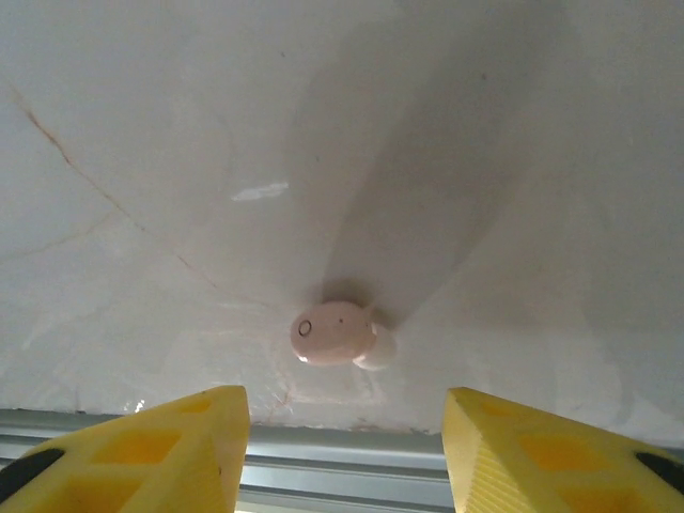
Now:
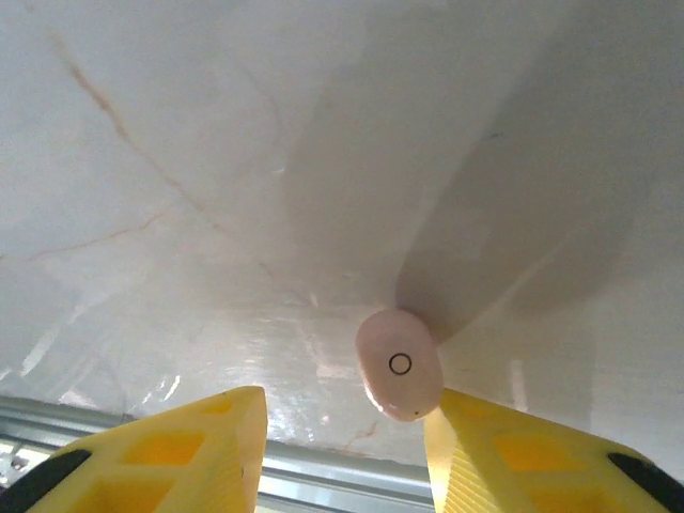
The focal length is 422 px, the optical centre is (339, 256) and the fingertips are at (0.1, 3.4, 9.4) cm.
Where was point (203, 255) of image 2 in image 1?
[134, 261]
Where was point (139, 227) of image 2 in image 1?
[73, 239]
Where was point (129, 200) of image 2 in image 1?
[69, 217]
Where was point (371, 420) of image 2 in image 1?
[283, 391]
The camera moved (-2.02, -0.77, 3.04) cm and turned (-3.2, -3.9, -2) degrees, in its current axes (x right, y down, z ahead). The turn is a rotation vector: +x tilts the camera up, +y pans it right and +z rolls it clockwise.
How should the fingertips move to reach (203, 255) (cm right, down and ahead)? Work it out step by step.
Same point in image 1: (134, 261)
Lens distortion: small
With the camera's turn undone = (134, 261) rotated by (3.2, 3.9, 2) degrees = (169, 231)
Parallax in x = 169 - 203 = -34 px
Pixels from centre = 169 - 339 = -170 px
Depth = (focal length · move right - pixels from centre · move ahead) / parallax = (422 · (-2.02) - (-170) · 3.04) / (-34) = (-852.44 - (-516.8)) / (-34) = -335.64 / (-34) = 9.9 cm
Right of the camera = (x - centre x) · depth / focal length = (203 - 339) · 9.9 / 422 = -3.2 cm
Down from the camera = (y - centre y) · depth / focal length = (255 - 256) · 9.9 / 422 = 0.0 cm
Offset = (right, down, depth) - fingertips = (-3.2, 0.0, 9.9) - (0.1, 3.4, 9.4) = (-3.3, -3.4, 0.5) cm
Would closing now pinch that exact spot? no
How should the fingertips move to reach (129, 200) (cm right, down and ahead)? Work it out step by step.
Same point in image 1: (69, 217)
Lens distortion: small, but the parallax is too slight for a reliable depth
Depth ≈ 8.8 cm
Right of the camera = (x - centre x) · depth / focal length = (129 - 339) · 8.8 / 422 = -4.4 cm
Down from the camera = (y - centre y) · depth / focal length = (200 - 256) · 8.8 / 422 = -1.2 cm
Offset = (right, down, depth) - fingertips = (-4.4, -1.2, 8.8) - (0.1, 3.4, 9.4) = (-4.5, -4.6, -0.6) cm
Would closing now pinch that exact spot? no
